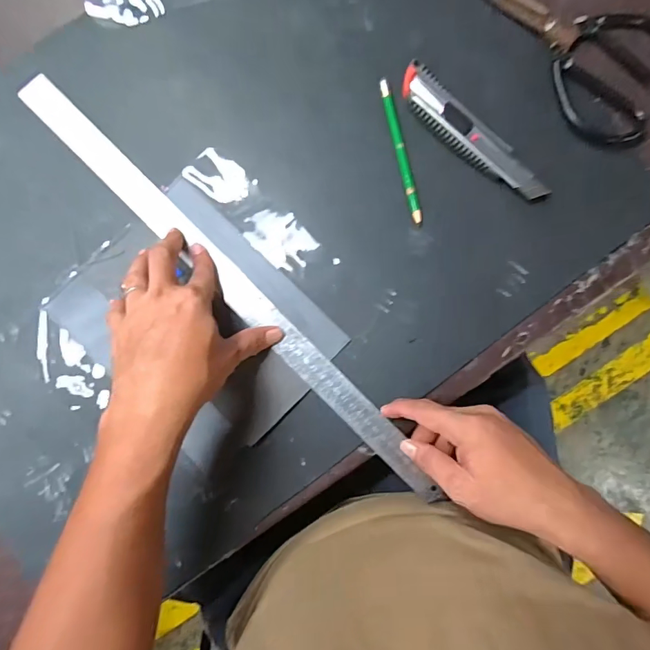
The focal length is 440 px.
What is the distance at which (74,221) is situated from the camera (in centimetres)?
43.1

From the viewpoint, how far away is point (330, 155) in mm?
427

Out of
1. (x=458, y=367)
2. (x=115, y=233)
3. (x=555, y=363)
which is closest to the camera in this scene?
(x=458, y=367)

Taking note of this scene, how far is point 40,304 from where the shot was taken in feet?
1.411

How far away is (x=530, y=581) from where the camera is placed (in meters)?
0.298

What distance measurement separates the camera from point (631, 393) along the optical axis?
1.108 m

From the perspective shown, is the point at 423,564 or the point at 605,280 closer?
the point at 423,564

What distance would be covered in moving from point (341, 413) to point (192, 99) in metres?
0.322

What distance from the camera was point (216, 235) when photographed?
0.422 metres

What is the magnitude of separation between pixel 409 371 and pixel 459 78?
0.278 m

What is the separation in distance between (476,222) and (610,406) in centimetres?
101.5

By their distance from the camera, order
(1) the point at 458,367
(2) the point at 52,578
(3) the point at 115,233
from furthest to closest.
1. (3) the point at 115,233
2. (1) the point at 458,367
3. (2) the point at 52,578

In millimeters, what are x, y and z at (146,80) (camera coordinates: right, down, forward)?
(-159, -222, 433)

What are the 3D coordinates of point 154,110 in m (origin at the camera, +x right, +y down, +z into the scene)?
(-0.152, -0.195, 0.430)

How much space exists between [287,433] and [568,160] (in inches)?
14.36

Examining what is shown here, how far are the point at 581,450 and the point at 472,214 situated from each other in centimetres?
101.4

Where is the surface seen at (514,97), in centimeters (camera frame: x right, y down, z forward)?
(18.1, -21.2, 40.8)

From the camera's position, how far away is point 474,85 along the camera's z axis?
1.351ft

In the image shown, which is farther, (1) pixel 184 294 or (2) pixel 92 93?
(2) pixel 92 93

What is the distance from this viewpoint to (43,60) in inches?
17.42

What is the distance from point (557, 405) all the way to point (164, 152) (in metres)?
1.104

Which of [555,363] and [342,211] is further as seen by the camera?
[555,363]

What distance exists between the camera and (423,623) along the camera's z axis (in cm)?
26.5
